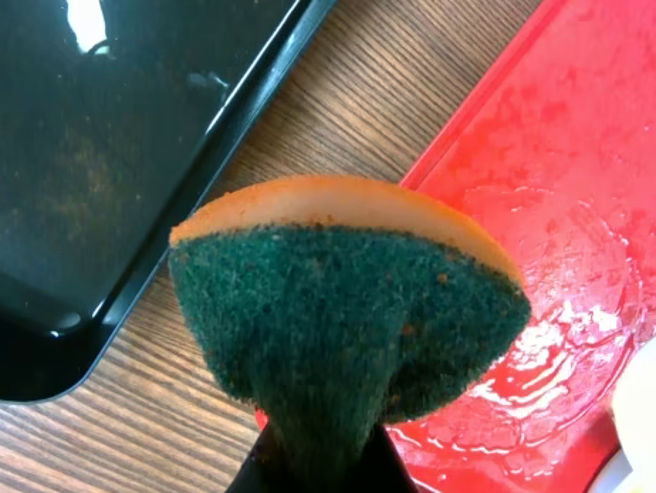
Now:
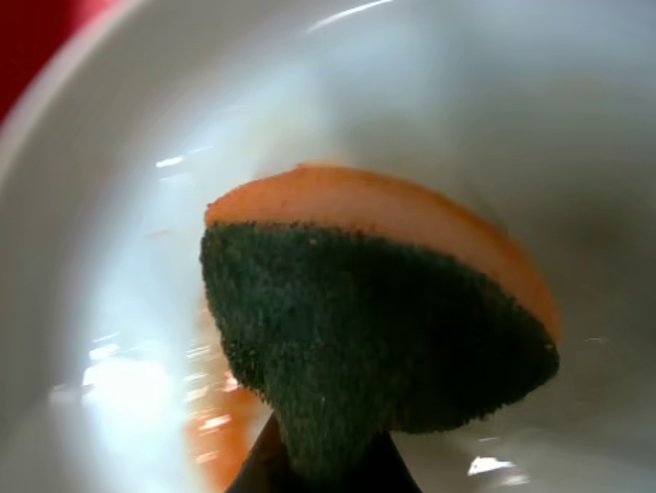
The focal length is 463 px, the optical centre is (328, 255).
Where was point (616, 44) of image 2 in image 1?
[632, 190]
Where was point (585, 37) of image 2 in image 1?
[625, 183]
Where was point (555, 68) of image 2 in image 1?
[613, 190]
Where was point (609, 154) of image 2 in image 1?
[617, 226]
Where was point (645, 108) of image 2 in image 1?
[632, 214]
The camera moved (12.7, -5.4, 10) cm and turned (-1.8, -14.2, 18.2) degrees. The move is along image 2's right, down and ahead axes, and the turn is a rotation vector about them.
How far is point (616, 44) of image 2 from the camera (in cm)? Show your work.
Same point in image 1: (632, 190)
Lens distortion: small
Corrected for the turn = (632, 190) rotated by (1.8, 14.2, -18.2) degrees = (784, 24)
Parallax in x = 784 - 616 = 168 px
Pixels from centre = 784 - 328 = 456 px
Depth = (focal length * move right - pixels from centre * move ahead) / parallax = (463 * 12.7 - 456 * 10) / 168 = (5880.1 - 4560) / 168 = 1320.1 / 168 = 7.9 cm
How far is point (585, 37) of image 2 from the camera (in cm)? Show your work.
Same point in image 1: (625, 183)
Lens distortion: small
Corrected for the turn = (625, 183) rotated by (1.8, 14.2, -18.2) degrees = (771, 20)
Parallax in x = 771 - 585 = 186 px
Pixels from centre = 771 - 328 = 443 px
Depth = (focal length * move right - pixels from centre * move ahead) / parallax = (463 * 12.7 - 443 * 10) / 186 = (5880.1 - 4430) / 186 = 1450.1 / 186 = 7.8 cm
